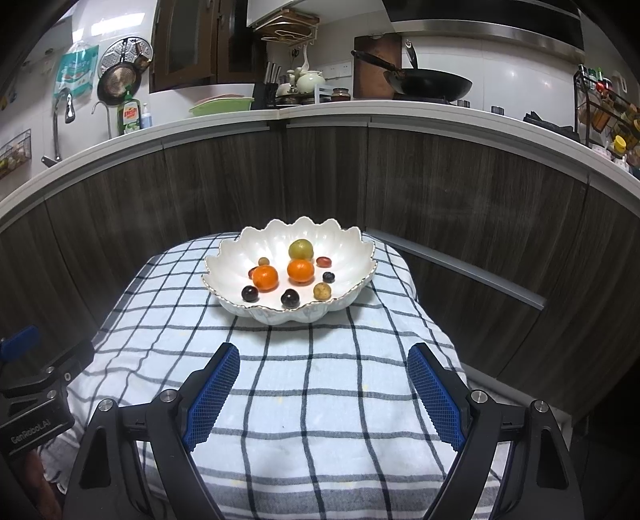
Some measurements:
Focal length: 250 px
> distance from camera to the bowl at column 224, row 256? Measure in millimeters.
around 425 mm
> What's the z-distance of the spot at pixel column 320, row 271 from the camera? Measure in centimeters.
around 45.2 cm
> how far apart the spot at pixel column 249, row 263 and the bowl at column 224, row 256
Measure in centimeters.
around 5.5 cm
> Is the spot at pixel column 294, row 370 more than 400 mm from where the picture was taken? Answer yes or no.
no
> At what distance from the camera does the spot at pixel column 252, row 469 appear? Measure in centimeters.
around 17.4 cm
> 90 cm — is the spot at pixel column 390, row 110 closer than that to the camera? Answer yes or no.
yes
